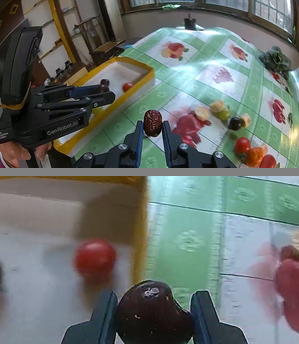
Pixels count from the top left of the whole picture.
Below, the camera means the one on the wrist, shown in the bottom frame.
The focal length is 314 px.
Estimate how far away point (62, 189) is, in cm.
26.9
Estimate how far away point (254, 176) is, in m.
0.327
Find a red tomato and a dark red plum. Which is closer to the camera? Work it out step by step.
Red tomato: pixel (96, 258), depth ≈ 21.6 cm
Dark red plum: pixel (151, 321), depth ≈ 10.6 cm
Depths: 10.6 < 21.6
Answer: dark red plum
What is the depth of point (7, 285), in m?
0.220
